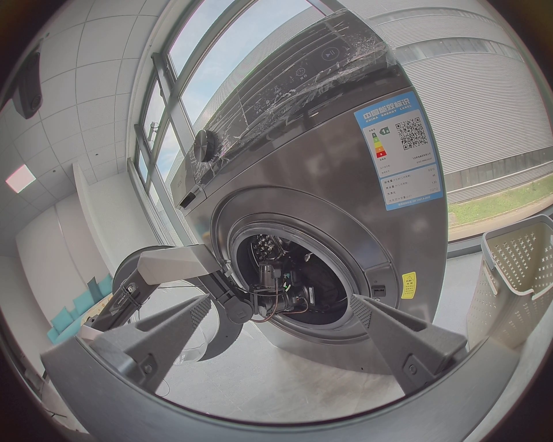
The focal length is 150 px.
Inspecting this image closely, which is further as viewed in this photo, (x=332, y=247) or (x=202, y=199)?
(x=202, y=199)

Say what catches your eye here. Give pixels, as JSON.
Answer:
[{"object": "basket", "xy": [518, 276]}]

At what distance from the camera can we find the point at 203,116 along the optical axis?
1.083 metres

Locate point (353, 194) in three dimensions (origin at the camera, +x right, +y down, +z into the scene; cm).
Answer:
(8.6, -2.8, 15.6)

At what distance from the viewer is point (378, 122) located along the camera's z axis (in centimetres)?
11.0

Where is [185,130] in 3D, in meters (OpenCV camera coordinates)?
(-0.876, -0.853, 1.155)

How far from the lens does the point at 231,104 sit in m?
0.184

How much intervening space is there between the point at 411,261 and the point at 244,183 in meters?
0.262

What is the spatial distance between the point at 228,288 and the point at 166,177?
2464mm

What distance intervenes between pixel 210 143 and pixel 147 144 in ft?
9.218

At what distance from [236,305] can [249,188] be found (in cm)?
23.5

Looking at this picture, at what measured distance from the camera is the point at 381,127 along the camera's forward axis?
0.111 meters

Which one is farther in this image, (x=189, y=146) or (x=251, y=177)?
(x=189, y=146)

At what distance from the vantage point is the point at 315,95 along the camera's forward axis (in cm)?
12.2

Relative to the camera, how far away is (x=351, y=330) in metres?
0.263

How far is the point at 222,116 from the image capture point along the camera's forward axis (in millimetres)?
201

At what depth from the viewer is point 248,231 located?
0.290 metres

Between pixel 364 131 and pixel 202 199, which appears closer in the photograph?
pixel 364 131
